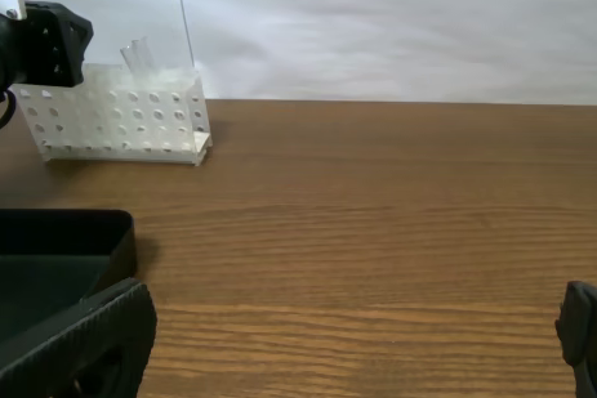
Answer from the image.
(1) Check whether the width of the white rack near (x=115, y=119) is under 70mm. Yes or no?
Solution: No.
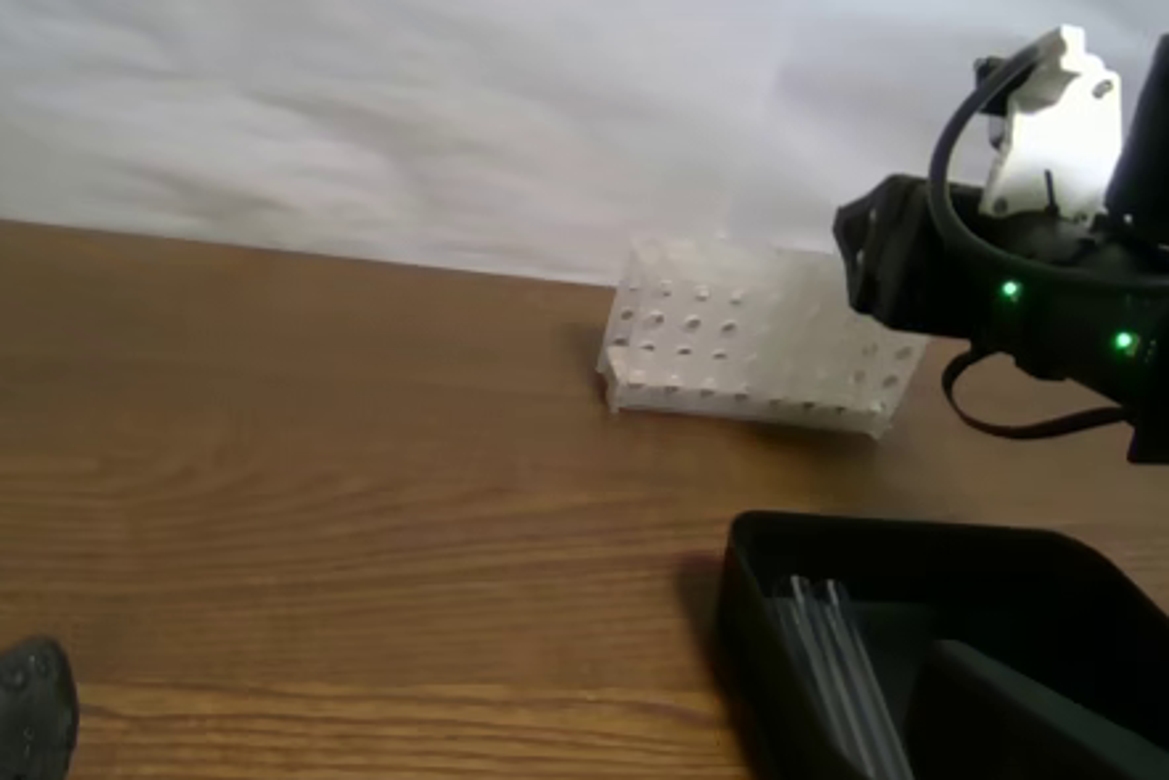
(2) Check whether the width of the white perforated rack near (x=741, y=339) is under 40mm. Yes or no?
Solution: No.
